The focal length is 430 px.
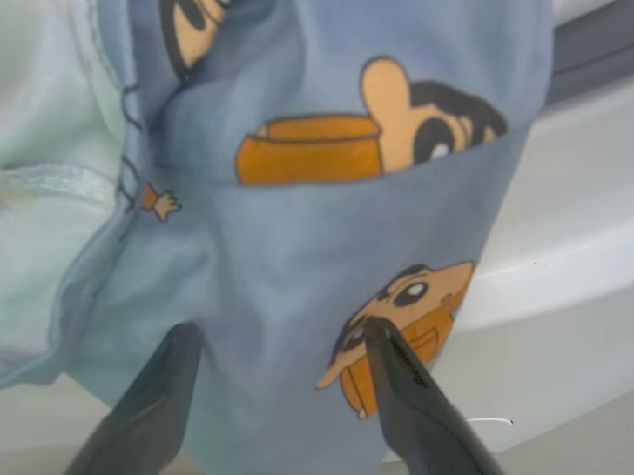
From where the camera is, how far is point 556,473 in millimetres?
409

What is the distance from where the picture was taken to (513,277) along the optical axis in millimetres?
165

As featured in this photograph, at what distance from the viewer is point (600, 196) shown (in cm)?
14.7

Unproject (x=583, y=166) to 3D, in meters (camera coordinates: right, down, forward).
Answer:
(0.081, -0.022, 0.136)

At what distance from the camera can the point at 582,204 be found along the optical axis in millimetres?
148

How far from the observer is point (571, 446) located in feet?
1.424

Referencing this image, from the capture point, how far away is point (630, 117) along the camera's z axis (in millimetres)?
124

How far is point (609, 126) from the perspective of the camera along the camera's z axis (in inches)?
4.96

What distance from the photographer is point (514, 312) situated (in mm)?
165

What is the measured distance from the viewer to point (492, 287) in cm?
16.6
